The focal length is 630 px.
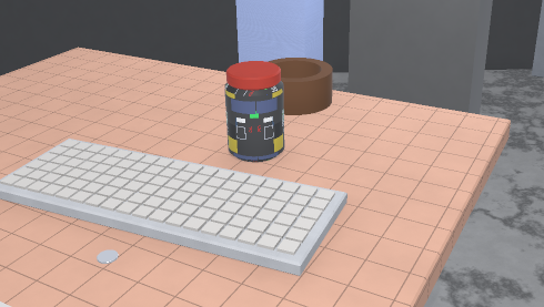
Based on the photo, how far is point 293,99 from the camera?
0.845 metres

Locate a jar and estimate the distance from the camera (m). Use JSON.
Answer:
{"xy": [254, 111], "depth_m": 0.700}

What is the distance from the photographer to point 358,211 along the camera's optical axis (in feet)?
2.087

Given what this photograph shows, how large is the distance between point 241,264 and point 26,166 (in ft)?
0.978

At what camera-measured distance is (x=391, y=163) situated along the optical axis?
72.5 centimetres

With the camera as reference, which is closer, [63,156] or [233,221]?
[233,221]

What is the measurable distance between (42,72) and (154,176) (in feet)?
1.563

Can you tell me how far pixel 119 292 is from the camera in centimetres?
53.2

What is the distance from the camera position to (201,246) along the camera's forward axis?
576 mm

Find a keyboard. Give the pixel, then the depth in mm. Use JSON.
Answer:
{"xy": [179, 202], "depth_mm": 626}

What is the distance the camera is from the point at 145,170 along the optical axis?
688mm

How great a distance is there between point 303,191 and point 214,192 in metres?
0.090

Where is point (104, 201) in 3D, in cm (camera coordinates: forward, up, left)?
(63.5, -4.8, 16.8)

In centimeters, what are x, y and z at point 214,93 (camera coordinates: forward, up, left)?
(93.7, 8.9, 8.5)

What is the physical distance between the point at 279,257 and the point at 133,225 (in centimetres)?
14.9

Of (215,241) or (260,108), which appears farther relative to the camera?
(260,108)

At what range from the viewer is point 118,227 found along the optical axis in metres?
0.612

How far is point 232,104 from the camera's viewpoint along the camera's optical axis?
0.707 metres
